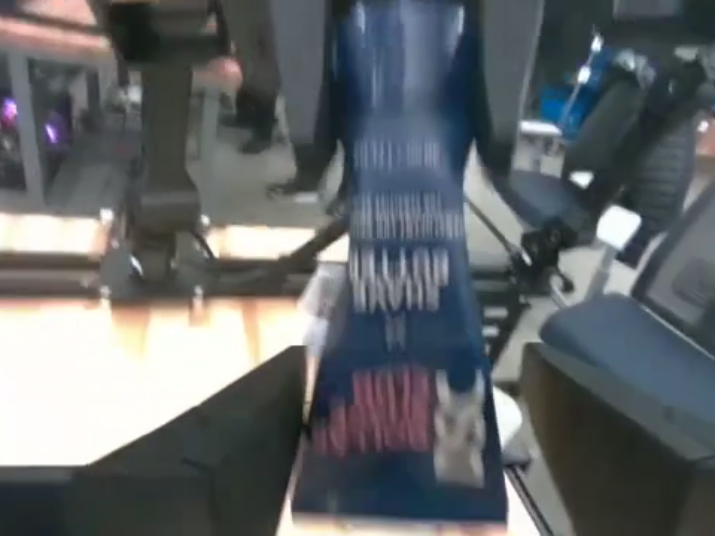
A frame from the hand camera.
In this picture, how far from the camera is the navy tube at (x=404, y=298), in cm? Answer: Roughly 9 cm
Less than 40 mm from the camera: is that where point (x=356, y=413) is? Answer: No
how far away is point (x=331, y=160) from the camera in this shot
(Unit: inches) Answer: Roughly 4 in
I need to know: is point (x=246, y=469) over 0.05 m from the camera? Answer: Yes
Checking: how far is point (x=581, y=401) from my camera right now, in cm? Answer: Roughly 8 cm
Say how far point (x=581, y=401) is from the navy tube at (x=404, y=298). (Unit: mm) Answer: Roughly 35 mm
